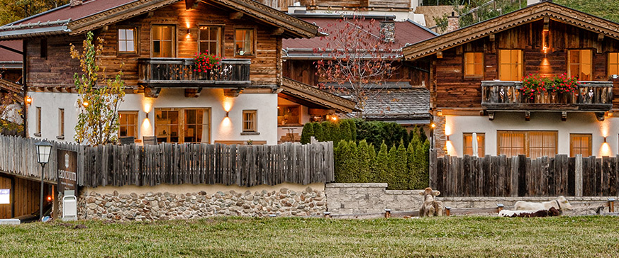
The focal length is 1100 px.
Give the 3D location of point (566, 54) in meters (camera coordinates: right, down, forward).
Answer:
(8.78, -2.54, 37.80)

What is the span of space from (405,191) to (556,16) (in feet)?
30.0

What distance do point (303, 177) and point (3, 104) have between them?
20.7 metres

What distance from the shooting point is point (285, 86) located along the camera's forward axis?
38497mm

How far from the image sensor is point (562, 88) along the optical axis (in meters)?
36.8

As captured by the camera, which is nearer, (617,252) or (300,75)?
(617,252)

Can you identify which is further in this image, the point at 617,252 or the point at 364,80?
the point at 364,80

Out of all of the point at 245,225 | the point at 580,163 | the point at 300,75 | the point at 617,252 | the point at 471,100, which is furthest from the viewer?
the point at 300,75

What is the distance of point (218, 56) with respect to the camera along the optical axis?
3650cm

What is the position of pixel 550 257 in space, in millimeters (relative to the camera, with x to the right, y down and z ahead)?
(4421, 2354, 20469)

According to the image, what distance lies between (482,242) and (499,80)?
1517 cm

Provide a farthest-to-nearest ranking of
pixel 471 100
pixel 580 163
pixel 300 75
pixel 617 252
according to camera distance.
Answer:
pixel 300 75
pixel 471 100
pixel 580 163
pixel 617 252

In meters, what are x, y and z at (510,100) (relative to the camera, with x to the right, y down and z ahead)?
(6.73, -0.97, 36.97)

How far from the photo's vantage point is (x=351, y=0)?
5520 centimetres

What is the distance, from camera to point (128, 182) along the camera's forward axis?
29.5 meters

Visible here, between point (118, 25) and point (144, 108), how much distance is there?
2888 millimetres

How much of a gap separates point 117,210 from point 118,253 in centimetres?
980

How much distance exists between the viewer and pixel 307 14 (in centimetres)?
5209

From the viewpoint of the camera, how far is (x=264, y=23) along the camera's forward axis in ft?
121

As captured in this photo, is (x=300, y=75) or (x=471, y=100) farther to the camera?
(x=300, y=75)

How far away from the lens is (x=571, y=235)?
958 inches

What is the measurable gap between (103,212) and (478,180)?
1066 cm

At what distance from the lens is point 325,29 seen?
47.3 metres
